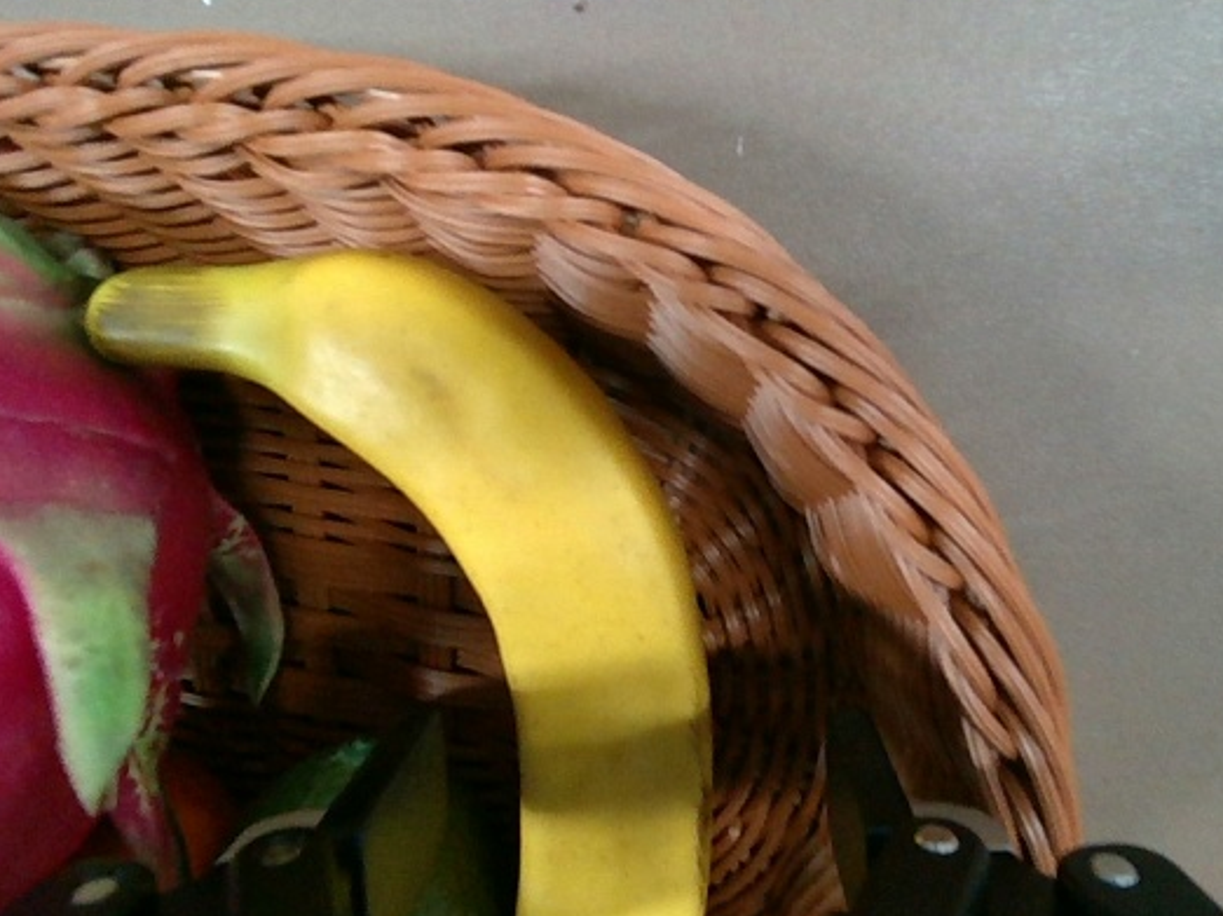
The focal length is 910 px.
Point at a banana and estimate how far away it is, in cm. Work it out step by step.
Position in the image: (558, 558)
Edge pixels: (276, 262), (704, 903)
Size in the image = sqrt((704 - 276)^2 + (903 - 262)^2) = 771 px
Real size ≈ 13.5 cm
Depth = focal length * real size / size in the image = 910 * 13.5 / 771 = 15.9 cm
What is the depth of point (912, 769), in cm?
15.6
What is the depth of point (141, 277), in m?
0.155
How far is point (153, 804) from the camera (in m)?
0.160
